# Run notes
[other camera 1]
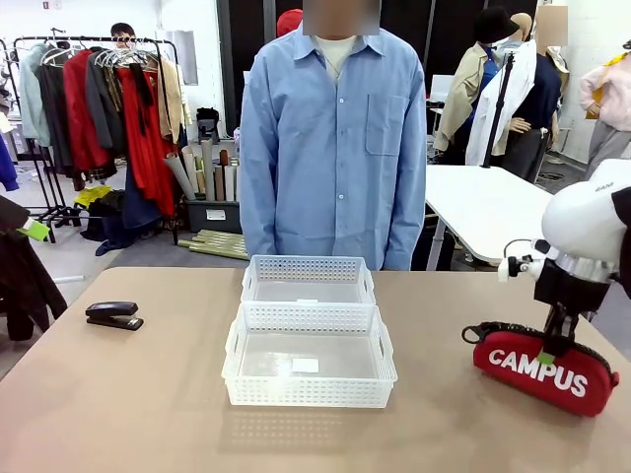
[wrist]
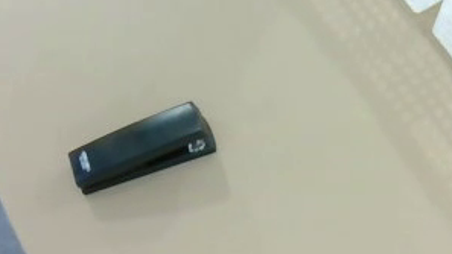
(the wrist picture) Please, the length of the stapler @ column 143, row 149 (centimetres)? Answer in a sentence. Taking its longest dimension, the stapler @ column 143, row 149 measures about 11.5cm.
